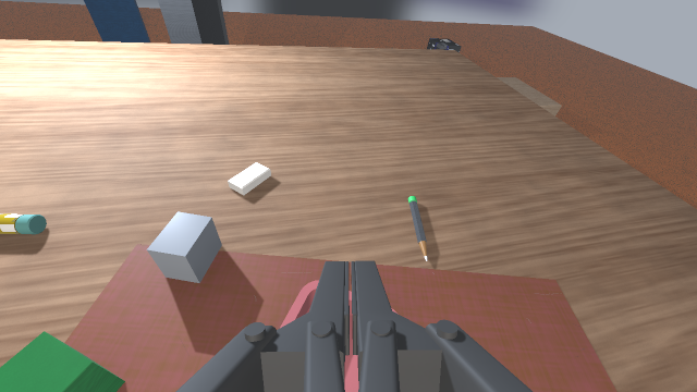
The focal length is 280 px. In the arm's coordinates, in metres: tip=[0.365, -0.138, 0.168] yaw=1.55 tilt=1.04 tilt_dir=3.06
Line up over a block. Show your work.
Block: pixel (186, 247)
Where the gripper would land if it went straight down: (332, 378)
Gap right in the picture ≈ -0.121 m
Gap up in the picture ≈ 0.079 m
Picture right, in the arm's axes = (cos(yaw), sin(yaw)) = (cos(1.55), sin(1.55)) = (0.021, 1.000)
Picture up, in the arm's axes = (-sin(yaw), cos(yaw)) = (-1.000, 0.021)
Move = gap right × picture right + gap up × picture up = -0.121 × (0.021, 1.000) + 0.079 × (-1.000, 0.021) = (-0.082, -0.119) m
Target = tip + move = (0.365, -0.138) + (-0.082, -0.119) = (0.283, -0.257) m
Length of the move = √((-0.082)² + (-0.119)²) = 0.145 m
Lined up before moving (within 0.02 m)? 0.145 ≥ 0.02, so no
